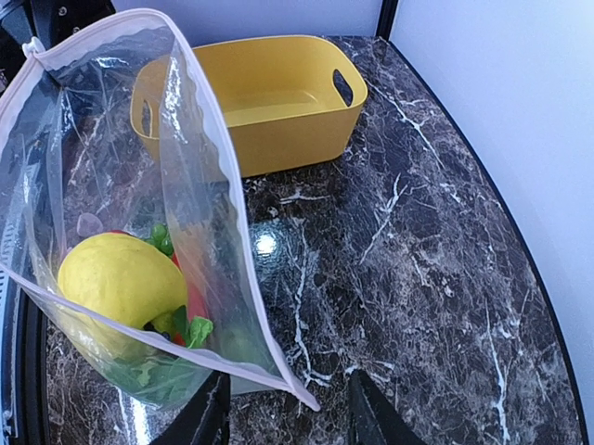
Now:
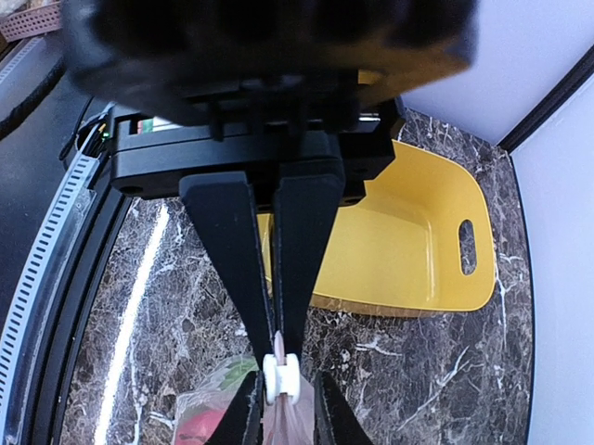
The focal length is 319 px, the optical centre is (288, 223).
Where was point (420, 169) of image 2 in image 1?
[278, 54]
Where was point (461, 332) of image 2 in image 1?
[386, 164]
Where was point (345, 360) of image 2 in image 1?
[274, 215]
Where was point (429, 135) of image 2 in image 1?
hidden
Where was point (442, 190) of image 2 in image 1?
[306, 63]
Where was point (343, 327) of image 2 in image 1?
[262, 190]
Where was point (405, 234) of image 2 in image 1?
[294, 111]
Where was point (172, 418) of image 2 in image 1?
hidden
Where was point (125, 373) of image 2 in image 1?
hidden
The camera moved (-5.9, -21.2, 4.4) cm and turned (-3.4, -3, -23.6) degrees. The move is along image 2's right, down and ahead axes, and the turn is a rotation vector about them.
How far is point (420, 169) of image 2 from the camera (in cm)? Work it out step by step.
In image 1: (278, 54)
Lens distortion: too large to triangulate
Estimated depth ≈ 41.8 cm
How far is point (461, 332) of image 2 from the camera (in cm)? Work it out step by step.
In image 1: (386, 164)
Lens distortion: too large to triangulate
Estimated depth ≈ 41.8 cm
